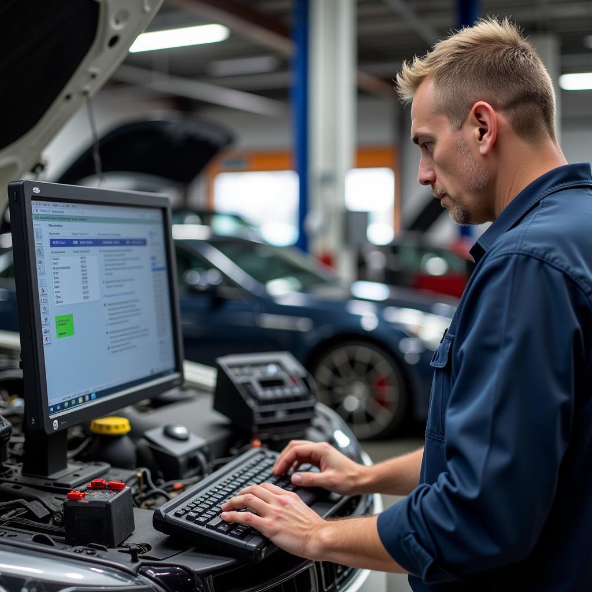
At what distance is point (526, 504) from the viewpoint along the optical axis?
956 millimetres

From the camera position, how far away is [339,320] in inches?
194

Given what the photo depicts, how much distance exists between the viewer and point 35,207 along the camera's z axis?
1.33m

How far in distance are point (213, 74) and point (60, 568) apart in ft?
49.0

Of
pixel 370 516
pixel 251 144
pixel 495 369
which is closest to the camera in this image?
pixel 495 369

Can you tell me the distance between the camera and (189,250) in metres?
5.26

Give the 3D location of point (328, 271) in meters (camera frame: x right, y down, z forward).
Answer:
(0.26, -0.20, 5.98)

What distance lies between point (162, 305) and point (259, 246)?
12.4 feet

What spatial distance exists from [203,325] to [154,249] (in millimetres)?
3321

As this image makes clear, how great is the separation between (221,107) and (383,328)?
14.4 m

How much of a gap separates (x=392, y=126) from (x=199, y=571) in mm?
16494

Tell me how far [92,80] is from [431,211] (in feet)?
24.9

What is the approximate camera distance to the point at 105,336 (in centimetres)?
153

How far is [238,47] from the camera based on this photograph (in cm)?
1294

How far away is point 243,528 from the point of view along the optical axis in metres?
1.23

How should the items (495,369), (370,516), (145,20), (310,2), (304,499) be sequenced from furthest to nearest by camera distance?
(310,2) > (145,20) > (304,499) > (370,516) > (495,369)

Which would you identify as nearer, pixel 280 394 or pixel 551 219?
pixel 551 219

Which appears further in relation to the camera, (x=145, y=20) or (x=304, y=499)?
(x=145, y=20)

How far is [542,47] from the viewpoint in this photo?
39.3 feet

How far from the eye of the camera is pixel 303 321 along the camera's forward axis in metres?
4.97

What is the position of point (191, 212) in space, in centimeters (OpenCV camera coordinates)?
(-98, -78, 691)

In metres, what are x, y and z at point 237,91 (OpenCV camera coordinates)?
(-1.31, -4.61, 16.64)

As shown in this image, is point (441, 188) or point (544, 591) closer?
point (544, 591)
